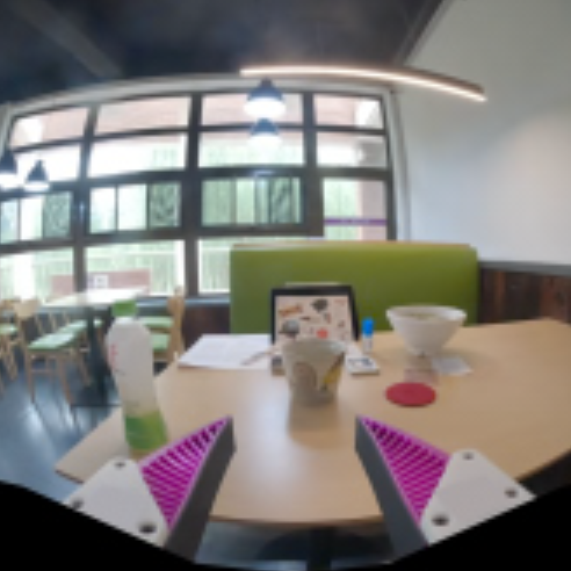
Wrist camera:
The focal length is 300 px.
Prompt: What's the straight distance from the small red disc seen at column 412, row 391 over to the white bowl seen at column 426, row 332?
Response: Around 18.8 centimetres

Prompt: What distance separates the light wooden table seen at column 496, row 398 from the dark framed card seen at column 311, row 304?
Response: Around 58.1 centimetres

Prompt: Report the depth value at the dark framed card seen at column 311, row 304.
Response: Around 88.3 centimetres

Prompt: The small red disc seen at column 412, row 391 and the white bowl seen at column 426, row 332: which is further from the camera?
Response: The white bowl

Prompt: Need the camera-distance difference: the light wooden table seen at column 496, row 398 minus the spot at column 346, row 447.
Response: Around 5.5 centimetres

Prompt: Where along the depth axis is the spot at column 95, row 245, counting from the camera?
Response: Around 293.7 centimetres

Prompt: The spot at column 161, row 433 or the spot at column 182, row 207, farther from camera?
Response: The spot at column 182, row 207

